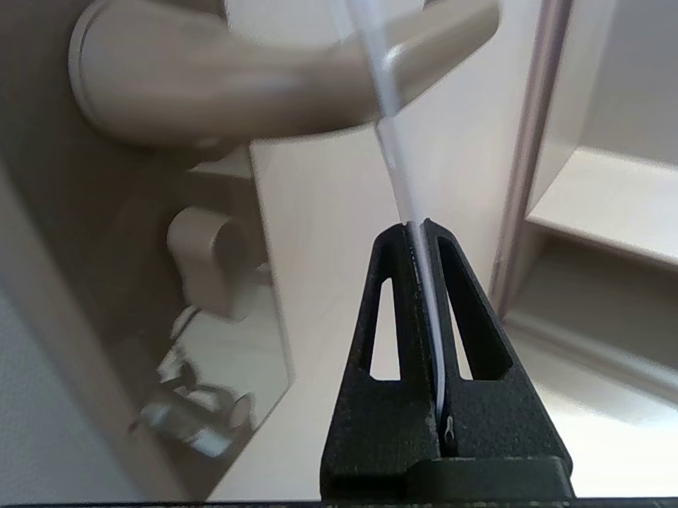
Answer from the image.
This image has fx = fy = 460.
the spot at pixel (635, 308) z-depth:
1.231m
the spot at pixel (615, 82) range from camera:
1.195m
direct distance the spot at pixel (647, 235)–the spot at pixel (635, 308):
0.342m
